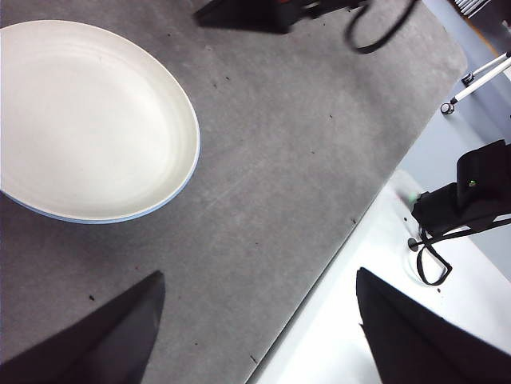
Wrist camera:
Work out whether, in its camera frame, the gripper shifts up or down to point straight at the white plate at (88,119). Up
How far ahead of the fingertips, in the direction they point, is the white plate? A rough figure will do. 229 millimetres
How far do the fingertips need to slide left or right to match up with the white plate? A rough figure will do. 159 millimetres to the left
